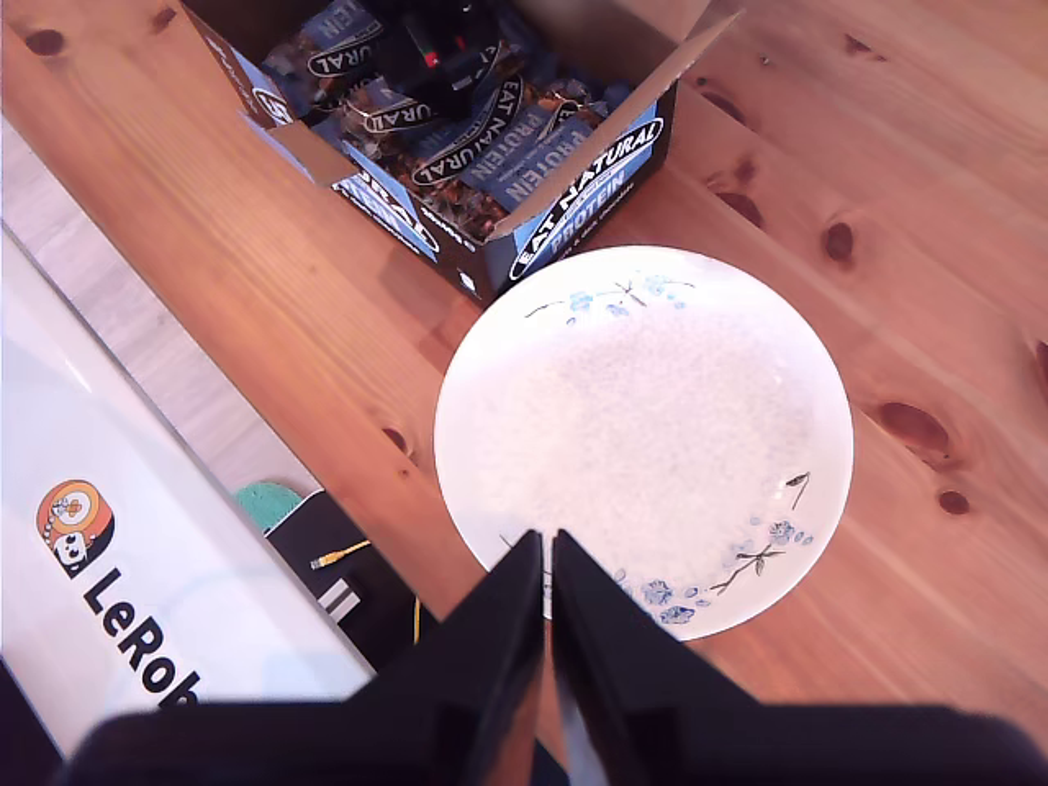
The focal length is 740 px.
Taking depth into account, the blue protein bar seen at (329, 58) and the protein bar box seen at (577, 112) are 0.149 m apart.
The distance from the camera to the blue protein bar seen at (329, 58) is 0.437 m.
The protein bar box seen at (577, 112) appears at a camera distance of 0.429 m.
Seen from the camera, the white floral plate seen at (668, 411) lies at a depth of 0.380 m.
